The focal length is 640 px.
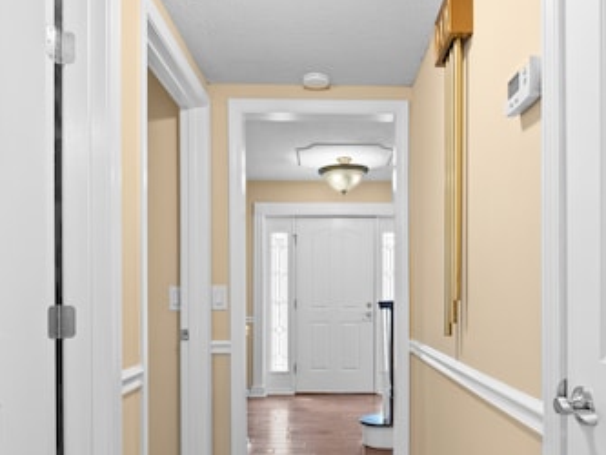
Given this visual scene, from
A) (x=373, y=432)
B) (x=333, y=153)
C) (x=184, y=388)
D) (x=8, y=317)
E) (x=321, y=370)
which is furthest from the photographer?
(x=321, y=370)

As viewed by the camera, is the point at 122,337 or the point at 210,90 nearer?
the point at 122,337

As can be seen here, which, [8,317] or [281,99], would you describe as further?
[281,99]

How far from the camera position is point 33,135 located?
67.9 inches

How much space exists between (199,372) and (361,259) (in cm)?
417

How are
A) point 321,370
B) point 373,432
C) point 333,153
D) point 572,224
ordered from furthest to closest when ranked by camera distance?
1. point 321,370
2. point 333,153
3. point 373,432
4. point 572,224

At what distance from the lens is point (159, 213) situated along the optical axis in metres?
3.48

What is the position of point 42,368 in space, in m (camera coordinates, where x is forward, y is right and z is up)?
(1.69, -0.68, -0.37)

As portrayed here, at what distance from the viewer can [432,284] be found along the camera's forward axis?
2731mm

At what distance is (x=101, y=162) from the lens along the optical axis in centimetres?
187

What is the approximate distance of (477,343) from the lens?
6.10 ft

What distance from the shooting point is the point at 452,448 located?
2194 millimetres

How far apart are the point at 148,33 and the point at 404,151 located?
151cm

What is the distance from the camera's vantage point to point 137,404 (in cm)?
212

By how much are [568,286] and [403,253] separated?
2155 mm

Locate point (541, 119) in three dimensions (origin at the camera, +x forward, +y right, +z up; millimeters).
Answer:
(1324, 490, 220)

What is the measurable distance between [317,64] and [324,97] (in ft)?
1.10

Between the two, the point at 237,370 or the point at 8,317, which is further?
the point at 237,370

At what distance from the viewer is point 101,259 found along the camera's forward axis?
1.83 meters

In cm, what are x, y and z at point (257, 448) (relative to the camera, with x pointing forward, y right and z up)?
(468, -34, -165)

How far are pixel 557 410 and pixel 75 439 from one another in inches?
51.7

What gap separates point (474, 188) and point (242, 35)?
1.36 m

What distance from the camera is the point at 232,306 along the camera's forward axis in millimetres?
3412
